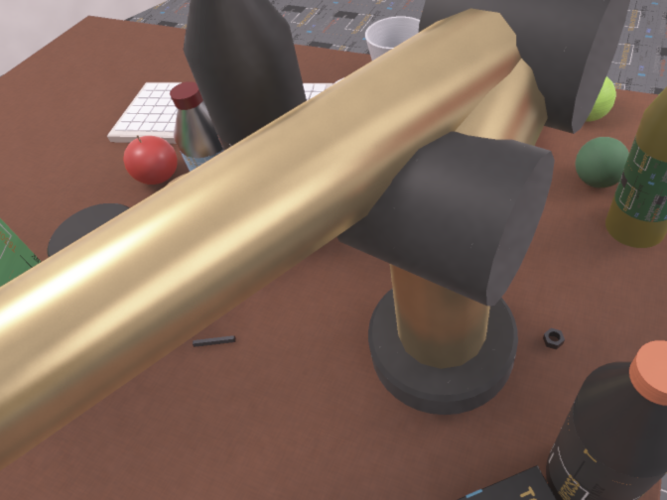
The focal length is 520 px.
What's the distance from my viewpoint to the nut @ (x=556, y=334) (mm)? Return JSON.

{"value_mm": 468}

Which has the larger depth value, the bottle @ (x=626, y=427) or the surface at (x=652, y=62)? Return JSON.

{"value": "surface at (x=652, y=62)"}

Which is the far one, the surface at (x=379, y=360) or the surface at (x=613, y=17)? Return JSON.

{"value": "surface at (x=379, y=360)"}

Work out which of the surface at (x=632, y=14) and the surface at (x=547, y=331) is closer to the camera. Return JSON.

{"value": "surface at (x=547, y=331)"}

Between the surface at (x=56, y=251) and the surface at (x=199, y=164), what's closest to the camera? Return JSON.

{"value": "surface at (x=56, y=251)"}

